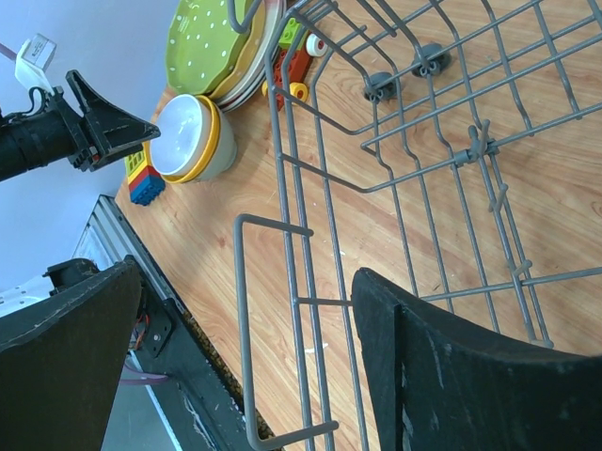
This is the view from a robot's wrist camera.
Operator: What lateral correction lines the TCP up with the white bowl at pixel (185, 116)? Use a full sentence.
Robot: With respect to the gripper tips, the lateral displacement of the white bowl at pixel (185, 116) is 3.8 inches left.
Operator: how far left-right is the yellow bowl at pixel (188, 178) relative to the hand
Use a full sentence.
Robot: Compared with the fingertips, the yellow bowl at pixel (188, 178) sits off to the side by 3.4 inches left.
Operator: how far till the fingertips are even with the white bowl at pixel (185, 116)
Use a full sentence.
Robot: Looking down the gripper's axis, the fingertips are behind the white bowl at pixel (185, 116) by 14.9 inches.
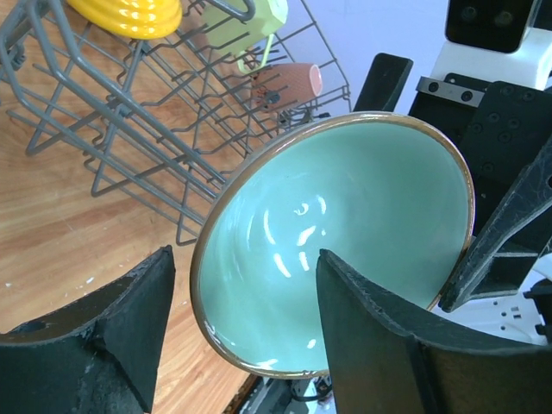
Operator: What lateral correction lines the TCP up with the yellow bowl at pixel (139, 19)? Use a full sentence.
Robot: With respect to the gripper tips, the lateral displacement of the yellow bowl at pixel (139, 19) is 4.2 inches left.
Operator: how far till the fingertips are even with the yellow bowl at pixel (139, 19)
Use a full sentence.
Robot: Looking down the gripper's axis, the fingertips are behind the yellow bowl at pixel (139, 19) by 11.3 inches.
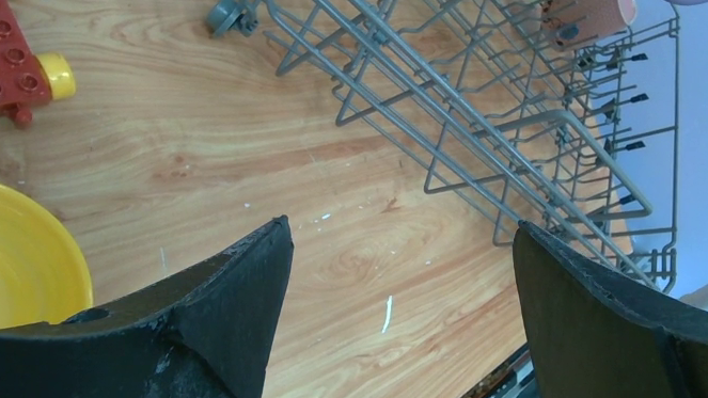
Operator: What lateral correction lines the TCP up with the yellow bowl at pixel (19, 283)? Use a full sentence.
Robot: With respect to the gripper tips, the lateral displacement of the yellow bowl at pixel (19, 283) is 6.9 inches left.
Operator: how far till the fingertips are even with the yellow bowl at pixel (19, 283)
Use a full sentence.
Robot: Looking down the gripper's axis, the fingertips are behind the yellow bowl at pixel (19, 283) by 0.4 inches.
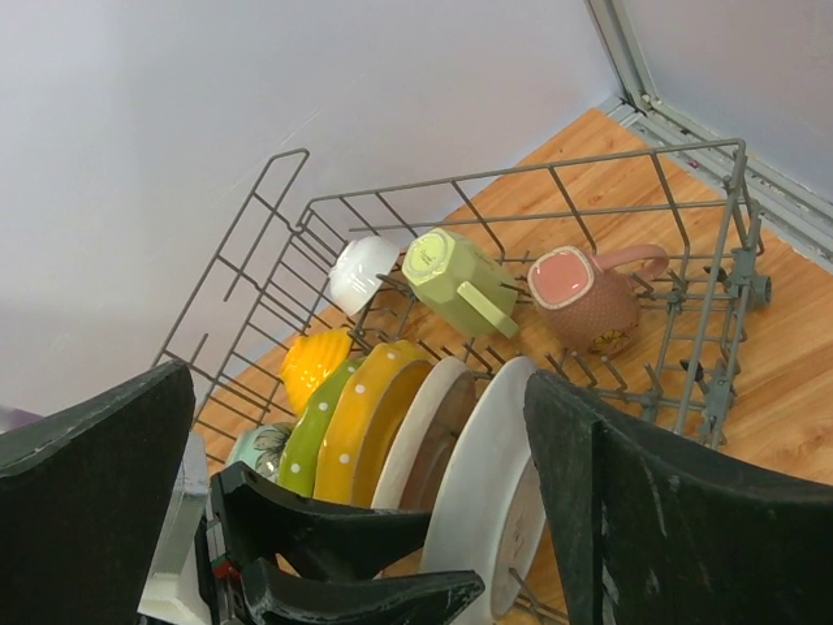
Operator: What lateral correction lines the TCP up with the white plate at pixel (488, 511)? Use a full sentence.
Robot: With respect to the gripper tips, the lateral displacement of the white plate at pixel (488, 511) is 2.6 inches right.
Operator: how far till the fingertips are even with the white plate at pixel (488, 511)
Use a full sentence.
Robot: Looking down the gripper's axis, the fingertips are behind the white plate at pixel (488, 511) by 1.2 inches.
